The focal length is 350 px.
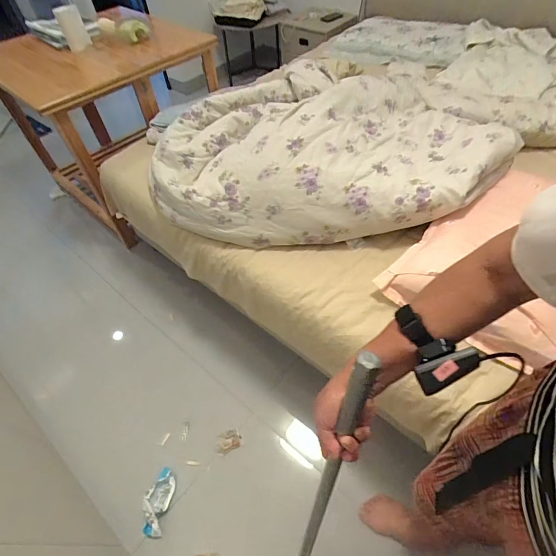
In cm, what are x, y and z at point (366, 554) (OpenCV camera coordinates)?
(29.2, 91.7, 115.1)

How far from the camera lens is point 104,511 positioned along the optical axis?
1.137 meters

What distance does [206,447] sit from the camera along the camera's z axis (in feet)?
4.003

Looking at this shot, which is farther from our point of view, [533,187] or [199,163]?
[199,163]

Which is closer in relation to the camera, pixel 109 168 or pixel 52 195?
pixel 109 168

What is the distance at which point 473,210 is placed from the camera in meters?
0.949

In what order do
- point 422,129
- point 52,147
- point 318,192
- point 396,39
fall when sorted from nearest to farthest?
point 318,192 → point 422,129 → point 396,39 → point 52,147

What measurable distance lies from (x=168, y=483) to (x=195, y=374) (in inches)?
14.61

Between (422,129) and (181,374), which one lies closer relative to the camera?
(422,129)

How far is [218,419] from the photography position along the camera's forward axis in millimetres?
1271

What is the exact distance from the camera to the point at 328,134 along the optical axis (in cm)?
100.8

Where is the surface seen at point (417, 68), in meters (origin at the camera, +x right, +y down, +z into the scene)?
(0.678, -1.022, 1.694)

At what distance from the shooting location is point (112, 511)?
1133 mm

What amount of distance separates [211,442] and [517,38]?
86.27 inches

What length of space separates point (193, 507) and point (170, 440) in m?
0.231

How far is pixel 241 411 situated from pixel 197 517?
34.8 cm

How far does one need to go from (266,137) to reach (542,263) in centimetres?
86.3

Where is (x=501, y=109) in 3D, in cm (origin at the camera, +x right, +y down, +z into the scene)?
(81.1, -61.1, 126.0)

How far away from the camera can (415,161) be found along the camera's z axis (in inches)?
40.19

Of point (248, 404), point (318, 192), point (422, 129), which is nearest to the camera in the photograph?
point (318, 192)

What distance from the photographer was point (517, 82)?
1.373 metres

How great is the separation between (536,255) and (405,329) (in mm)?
167

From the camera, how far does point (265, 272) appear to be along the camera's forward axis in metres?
1.006
